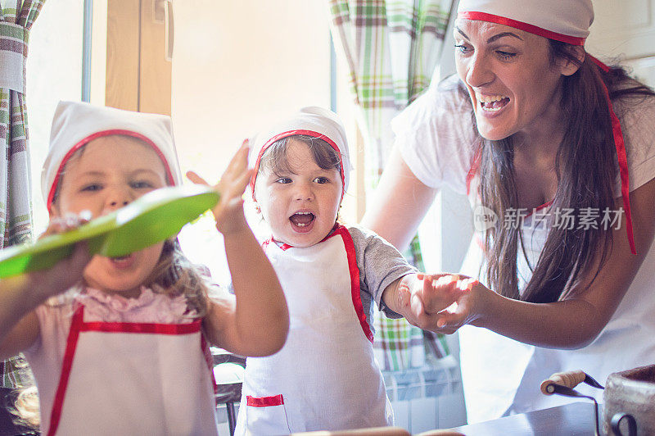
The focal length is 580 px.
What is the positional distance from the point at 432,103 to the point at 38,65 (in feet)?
3.46

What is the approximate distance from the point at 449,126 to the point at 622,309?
1.70ft

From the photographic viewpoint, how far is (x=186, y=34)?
1913 mm

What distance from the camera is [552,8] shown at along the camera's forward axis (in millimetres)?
971

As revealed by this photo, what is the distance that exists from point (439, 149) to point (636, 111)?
39 centimetres

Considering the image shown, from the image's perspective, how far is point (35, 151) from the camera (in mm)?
1549

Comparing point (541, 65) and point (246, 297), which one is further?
point (541, 65)

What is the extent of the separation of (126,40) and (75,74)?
294mm

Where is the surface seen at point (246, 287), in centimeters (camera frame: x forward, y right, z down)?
(59, -8, 7)

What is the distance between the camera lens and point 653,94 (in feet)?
3.80

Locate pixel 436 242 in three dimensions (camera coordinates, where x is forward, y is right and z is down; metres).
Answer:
(2.20, 0.41, 0.09)

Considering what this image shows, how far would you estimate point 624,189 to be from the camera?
1068mm

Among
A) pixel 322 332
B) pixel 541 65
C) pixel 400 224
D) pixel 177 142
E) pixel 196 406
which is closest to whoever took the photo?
pixel 196 406

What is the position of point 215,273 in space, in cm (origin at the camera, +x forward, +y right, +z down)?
(122, -23, 12)

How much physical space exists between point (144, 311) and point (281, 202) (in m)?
0.35

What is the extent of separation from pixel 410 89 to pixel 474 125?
798mm

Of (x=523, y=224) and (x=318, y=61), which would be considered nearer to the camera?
(x=523, y=224)

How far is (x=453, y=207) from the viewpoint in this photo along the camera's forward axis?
2162mm

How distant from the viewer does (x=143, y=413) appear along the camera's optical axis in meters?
0.53

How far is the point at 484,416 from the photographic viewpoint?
126 cm

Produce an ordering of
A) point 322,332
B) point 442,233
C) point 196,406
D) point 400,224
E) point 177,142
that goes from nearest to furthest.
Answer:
point 196,406 < point 322,332 < point 400,224 < point 177,142 < point 442,233

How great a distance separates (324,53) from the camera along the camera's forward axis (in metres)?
2.31

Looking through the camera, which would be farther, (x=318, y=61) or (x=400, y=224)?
(x=318, y=61)
